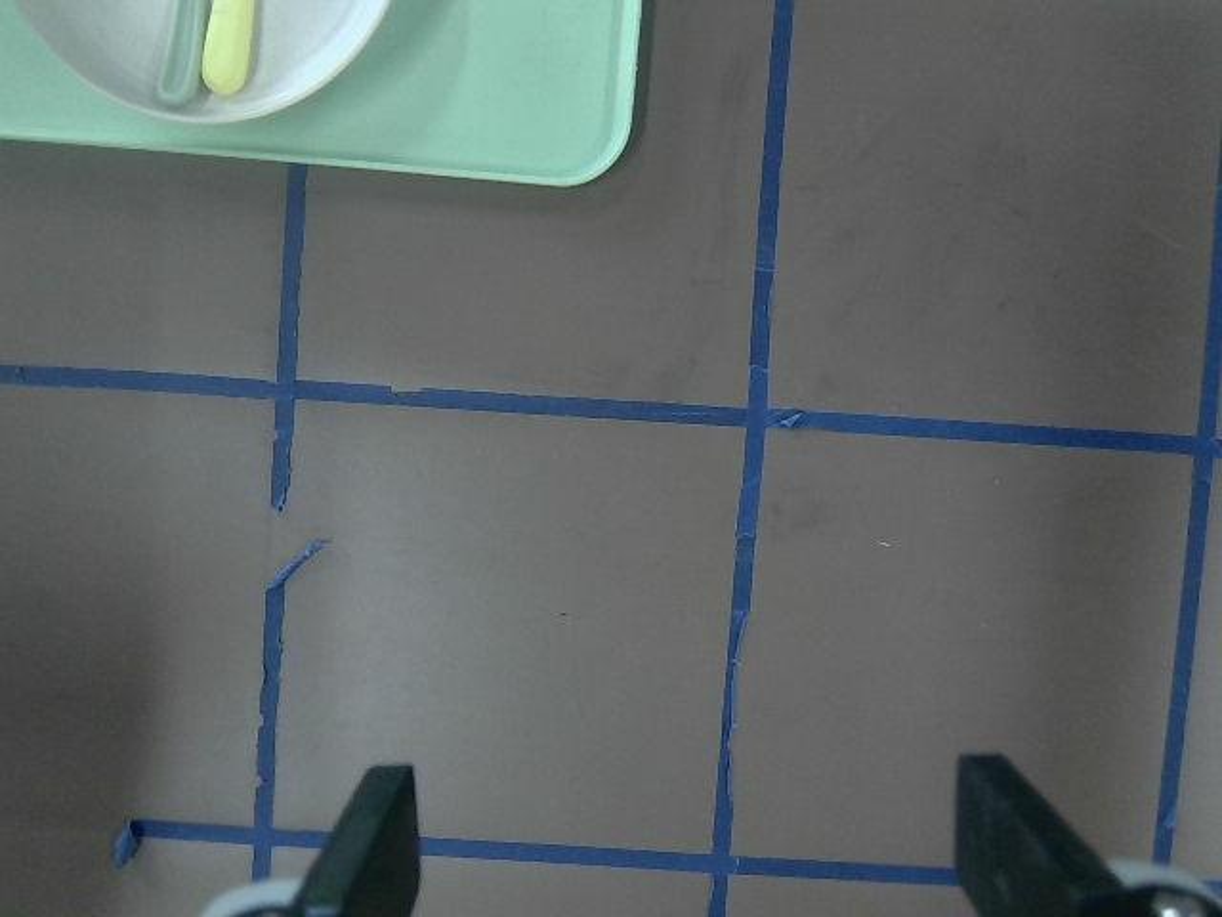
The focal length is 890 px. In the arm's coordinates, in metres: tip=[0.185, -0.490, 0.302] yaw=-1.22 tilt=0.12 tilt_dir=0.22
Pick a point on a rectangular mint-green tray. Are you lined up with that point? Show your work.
Rectangular mint-green tray: pixel (503, 90)
Where the gripper would land: (635, 581)
Error right in the image ≈ -0.061 m
Error up in the image ≈ 0.251 m
Image right, in the arm's axes = (cos(yaw), sin(yaw)) = (cos(-1.22), sin(-1.22)) = (0.344, -0.939)
Image up, in the arm's axes = (-sin(yaw), cos(yaw)) = (0.939, 0.344)
Move = error right * image right + error up * image up = -0.061 * (0.344, -0.939) + 0.251 * (0.939, 0.344) = (0.215, 0.144) m
Target = tip + move = (0.185, -0.490) + (0.215, 0.144) = (0.400, -0.346) m
Length of the move = sqrt(0.215^2 + 0.144^2) = 0.259 m
Lined up (within 0.02 m)? 0.259 >= 0.02, so no
